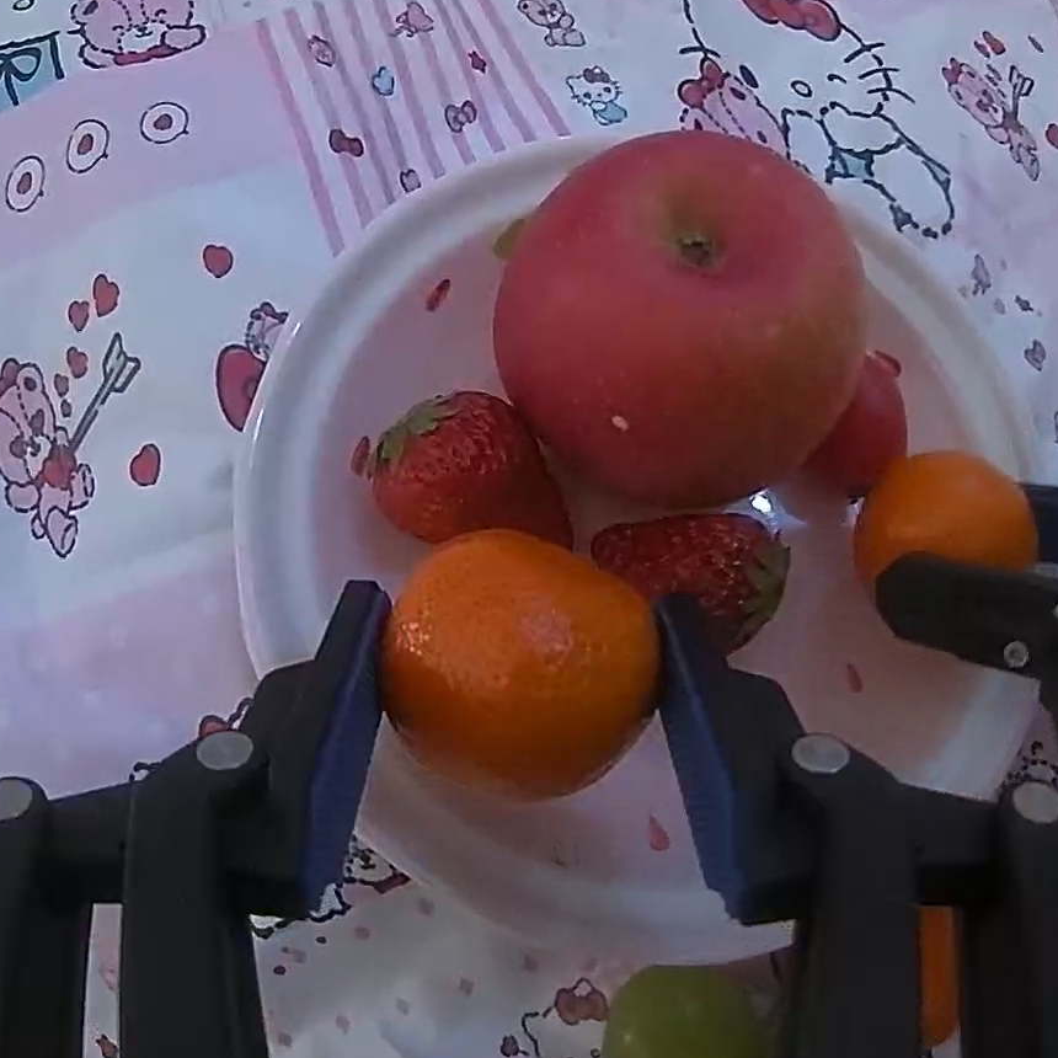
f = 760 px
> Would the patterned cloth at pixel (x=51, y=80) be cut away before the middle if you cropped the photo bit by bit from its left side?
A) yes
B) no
A)
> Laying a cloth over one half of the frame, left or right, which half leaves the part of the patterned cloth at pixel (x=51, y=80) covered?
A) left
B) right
A)
